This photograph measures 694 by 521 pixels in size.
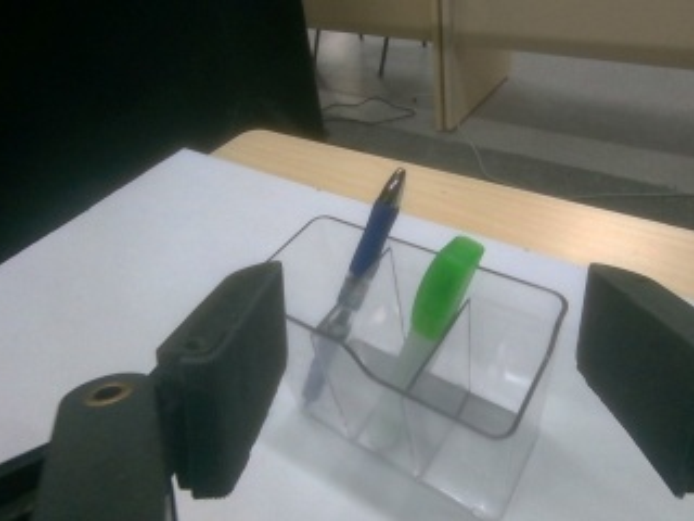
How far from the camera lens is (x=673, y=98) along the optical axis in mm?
1799

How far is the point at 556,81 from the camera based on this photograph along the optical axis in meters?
2.042

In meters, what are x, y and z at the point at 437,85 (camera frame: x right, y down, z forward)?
(0.336, -0.648, 1.723)

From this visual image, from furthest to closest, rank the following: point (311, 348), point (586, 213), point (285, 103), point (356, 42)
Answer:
point (356, 42) → point (285, 103) → point (586, 213) → point (311, 348)

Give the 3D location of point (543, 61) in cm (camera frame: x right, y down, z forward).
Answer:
(95.5, -96.6, 220.6)

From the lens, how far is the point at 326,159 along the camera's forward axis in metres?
0.525

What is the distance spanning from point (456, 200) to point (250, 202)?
191 mm

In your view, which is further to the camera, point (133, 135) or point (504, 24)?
point (504, 24)

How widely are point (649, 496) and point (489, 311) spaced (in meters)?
0.120

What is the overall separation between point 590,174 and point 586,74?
0.816 meters

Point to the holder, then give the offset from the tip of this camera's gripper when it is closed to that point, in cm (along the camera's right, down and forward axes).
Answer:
(495, 376), offset (5.4, 5.1, 11.6)

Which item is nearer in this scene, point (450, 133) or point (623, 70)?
point (450, 133)

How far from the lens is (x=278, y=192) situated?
0.453 m

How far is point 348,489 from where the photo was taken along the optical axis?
24.0cm

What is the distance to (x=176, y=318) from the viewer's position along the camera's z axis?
0.353 metres

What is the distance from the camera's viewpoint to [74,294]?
1.281 ft

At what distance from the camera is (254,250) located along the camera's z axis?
1.290 feet

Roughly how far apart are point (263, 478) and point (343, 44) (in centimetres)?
283.3
